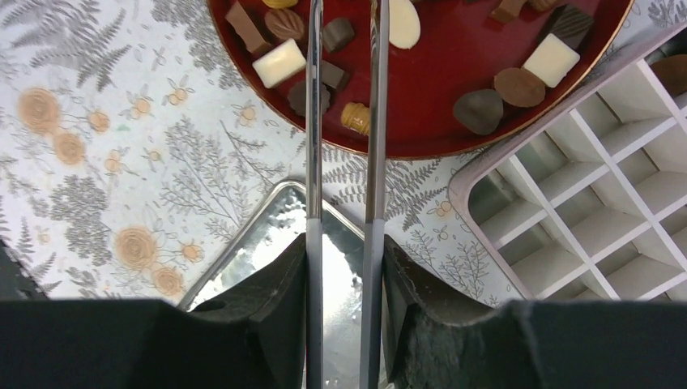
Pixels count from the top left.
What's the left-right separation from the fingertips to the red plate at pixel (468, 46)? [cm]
9.1 centimetres right
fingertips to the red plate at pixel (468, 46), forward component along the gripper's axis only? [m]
0.171 metres
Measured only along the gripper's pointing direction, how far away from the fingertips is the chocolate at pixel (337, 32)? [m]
0.164 metres
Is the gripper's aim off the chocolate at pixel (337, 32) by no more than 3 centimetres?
yep
